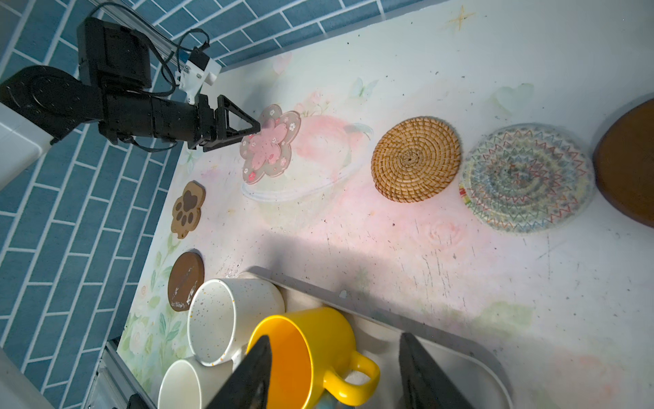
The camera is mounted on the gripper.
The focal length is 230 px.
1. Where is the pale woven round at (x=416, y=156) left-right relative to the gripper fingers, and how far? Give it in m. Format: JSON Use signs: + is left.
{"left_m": -0.108}
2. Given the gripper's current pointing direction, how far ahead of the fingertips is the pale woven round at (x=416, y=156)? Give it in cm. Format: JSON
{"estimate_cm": 22.9}
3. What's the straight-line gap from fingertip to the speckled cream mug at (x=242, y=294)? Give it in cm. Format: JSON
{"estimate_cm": 21.3}
